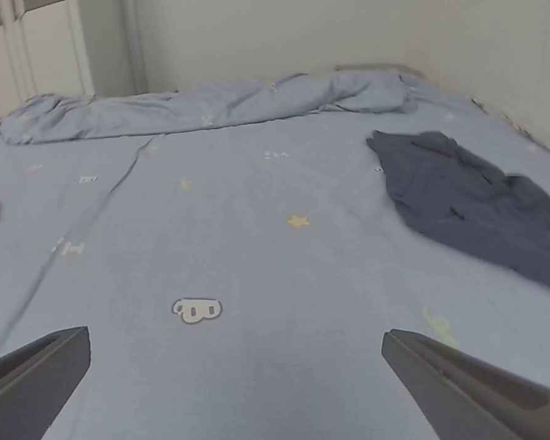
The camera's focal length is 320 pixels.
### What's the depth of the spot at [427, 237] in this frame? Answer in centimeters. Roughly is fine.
about 42 centimeters

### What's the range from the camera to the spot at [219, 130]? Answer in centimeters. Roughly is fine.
about 82 centimeters

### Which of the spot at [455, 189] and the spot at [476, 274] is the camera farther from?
the spot at [455, 189]

